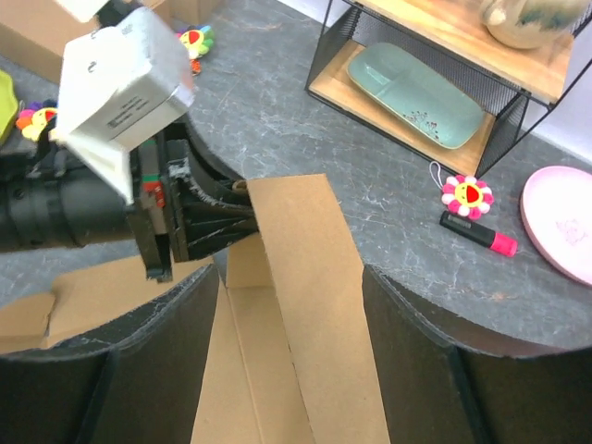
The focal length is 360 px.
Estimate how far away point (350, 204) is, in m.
0.489
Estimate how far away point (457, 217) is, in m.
0.494
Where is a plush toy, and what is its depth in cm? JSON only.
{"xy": [35, 116], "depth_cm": 44.3}
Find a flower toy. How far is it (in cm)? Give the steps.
Position in the image: (467, 196)
Endpoints: (442, 187), (490, 204)
Size in the image = √((490 − 442)² + (204 − 187)²) = 51 px
Real size ≈ 6.9 cm
Distance from the camera = focal length × real size ÷ size in the image = 360 × 6.9 ÷ 51 = 48.7 cm
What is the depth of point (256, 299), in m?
0.376
